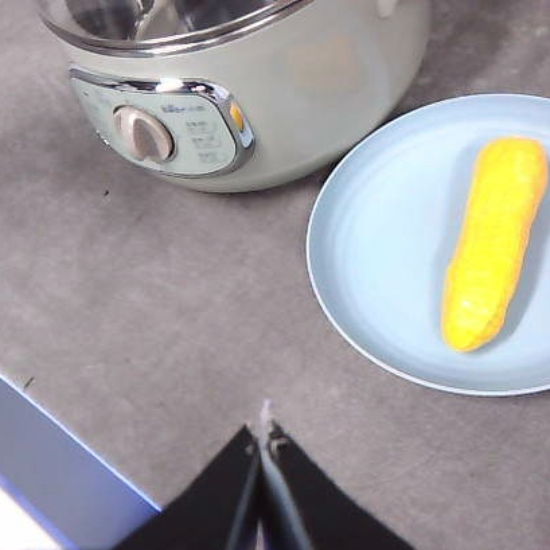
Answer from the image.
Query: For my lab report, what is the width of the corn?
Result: 3.5 cm
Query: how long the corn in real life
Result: 12.7 cm
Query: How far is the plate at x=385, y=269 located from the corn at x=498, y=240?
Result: 6.9 cm
